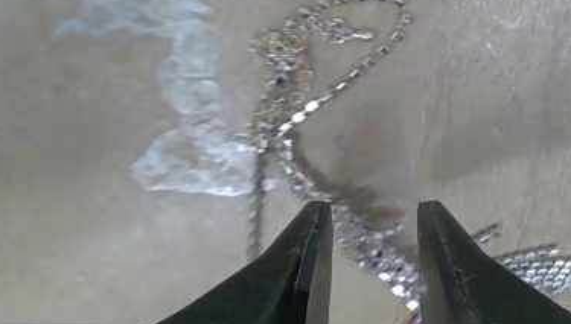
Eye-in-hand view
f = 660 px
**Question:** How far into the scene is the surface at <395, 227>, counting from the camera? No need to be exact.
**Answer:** 164 millimetres.

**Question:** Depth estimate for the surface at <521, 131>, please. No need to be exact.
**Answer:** 149 millimetres.

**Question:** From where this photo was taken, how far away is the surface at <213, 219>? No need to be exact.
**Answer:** 167 millimetres.

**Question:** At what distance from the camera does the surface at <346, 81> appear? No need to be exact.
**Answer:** 146 millimetres.

